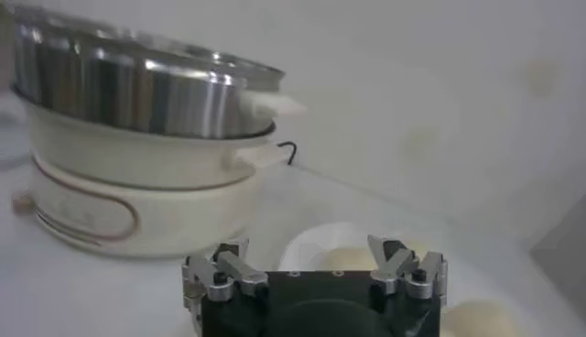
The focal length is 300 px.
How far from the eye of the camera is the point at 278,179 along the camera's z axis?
618mm

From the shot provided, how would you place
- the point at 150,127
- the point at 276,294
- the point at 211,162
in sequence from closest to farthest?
the point at 276,294 → the point at 150,127 → the point at 211,162

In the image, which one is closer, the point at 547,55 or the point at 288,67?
the point at 547,55

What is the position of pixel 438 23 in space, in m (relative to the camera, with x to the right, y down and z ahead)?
(0.264, -0.278, 0.552)

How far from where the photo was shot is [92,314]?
9.62 inches

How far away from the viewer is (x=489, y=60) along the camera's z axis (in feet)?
1.77

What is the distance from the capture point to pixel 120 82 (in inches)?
8.81

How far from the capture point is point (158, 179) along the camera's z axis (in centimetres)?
26.0

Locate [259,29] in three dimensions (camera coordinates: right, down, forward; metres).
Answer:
(-0.080, -0.322, 0.670)

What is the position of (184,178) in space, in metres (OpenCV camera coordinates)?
(-0.099, 0.003, 0.269)

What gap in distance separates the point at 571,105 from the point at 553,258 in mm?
284

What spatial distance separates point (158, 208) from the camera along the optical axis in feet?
0.88

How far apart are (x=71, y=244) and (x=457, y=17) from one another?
2.191 feet

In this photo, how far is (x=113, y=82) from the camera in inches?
8.49

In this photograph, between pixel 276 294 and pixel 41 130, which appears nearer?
pixel 276 294

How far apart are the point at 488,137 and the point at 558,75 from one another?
142mm

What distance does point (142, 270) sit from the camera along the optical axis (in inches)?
11.77

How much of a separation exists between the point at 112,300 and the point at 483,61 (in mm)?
655

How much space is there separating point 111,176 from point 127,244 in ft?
0.23

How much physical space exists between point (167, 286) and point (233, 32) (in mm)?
592

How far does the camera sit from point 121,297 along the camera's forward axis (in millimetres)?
267

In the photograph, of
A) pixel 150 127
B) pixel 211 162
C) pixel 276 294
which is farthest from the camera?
pixel 211 162

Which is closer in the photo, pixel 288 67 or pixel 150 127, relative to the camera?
pixel 150 127
